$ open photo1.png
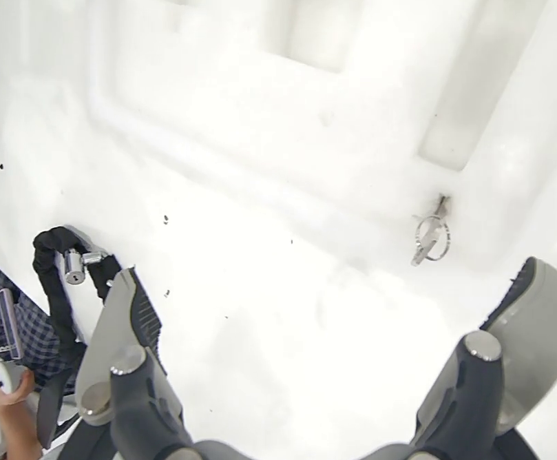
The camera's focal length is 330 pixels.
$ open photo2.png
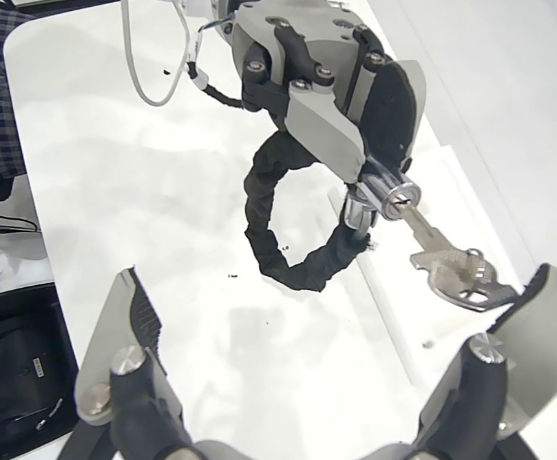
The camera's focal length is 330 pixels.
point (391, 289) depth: 43.0 cm
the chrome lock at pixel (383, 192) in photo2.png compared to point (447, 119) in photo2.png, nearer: the chrome lock at pixel (383, 192) in photo2.png
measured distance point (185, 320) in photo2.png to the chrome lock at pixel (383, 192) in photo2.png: 36.7 cm
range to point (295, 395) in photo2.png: 41.7 cm
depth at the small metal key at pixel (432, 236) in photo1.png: 15.4 cm
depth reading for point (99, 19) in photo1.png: 24.2 cm
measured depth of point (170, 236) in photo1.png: 32.0 cm
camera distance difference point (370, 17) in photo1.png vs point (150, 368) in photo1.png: 6.4 cm
